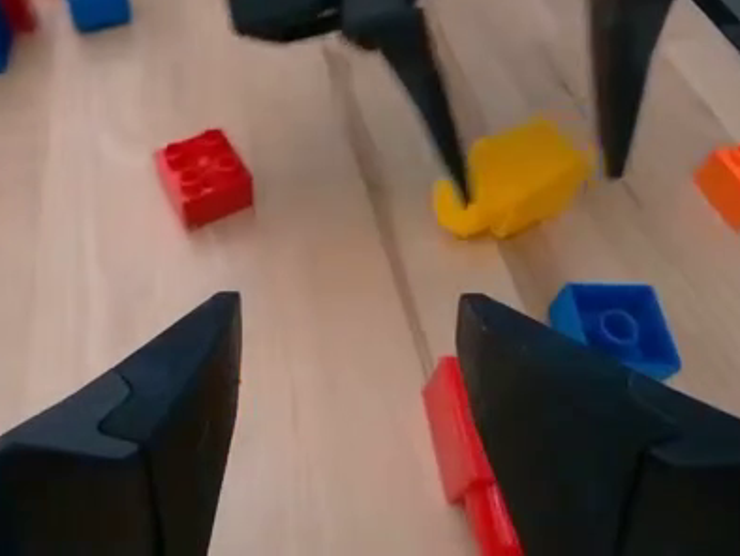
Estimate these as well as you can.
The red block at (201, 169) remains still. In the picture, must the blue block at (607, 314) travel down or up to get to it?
up
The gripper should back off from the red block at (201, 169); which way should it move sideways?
right
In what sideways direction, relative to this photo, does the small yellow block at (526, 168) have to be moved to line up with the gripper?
left
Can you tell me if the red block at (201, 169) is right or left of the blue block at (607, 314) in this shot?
left
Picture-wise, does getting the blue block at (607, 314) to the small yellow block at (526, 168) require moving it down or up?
up
